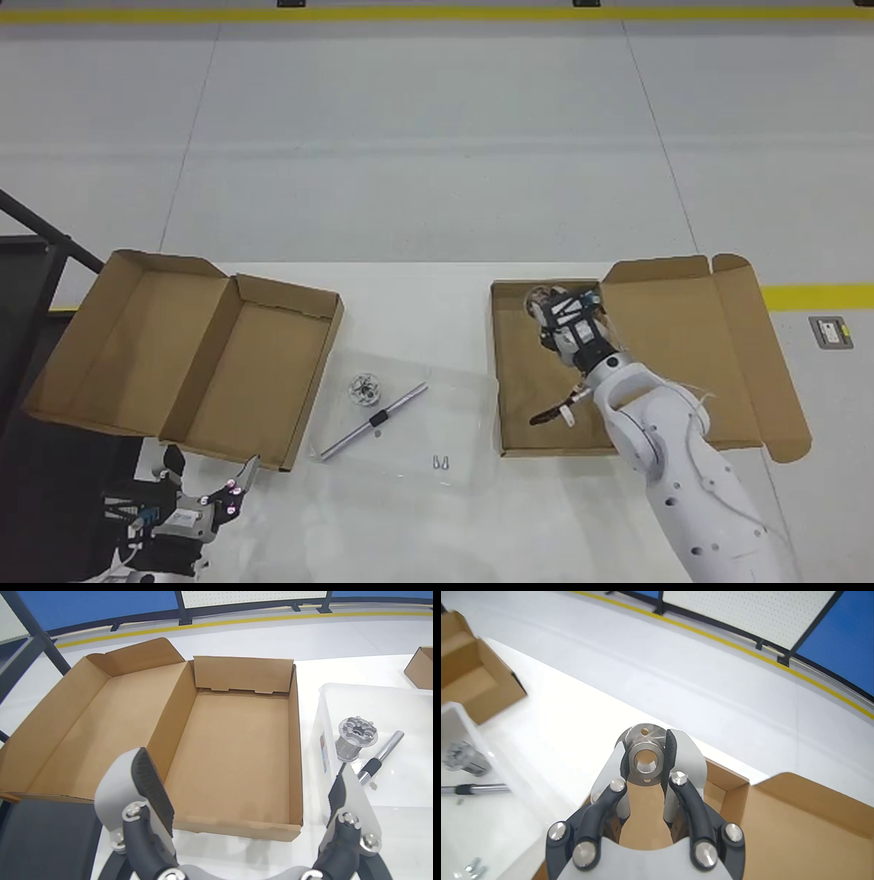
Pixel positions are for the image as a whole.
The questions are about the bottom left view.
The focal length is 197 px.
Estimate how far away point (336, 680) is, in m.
0.44
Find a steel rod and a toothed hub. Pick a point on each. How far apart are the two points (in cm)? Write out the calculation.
Steel rod: at (383, 754), depth ≈ 31.9 cm
Toothed hub: at (356, 736), depth ≈ 29.1 cm
Difference in the image plane ≈ 7.1 cm
Depth difference = 31.9 - 29.1 = 2.8 cm
Distance = √(difference in the image plane² + depth difference²) = √(7.1² + 2.8²) = 7.6 cm
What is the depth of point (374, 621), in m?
1.61
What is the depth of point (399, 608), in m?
1.75
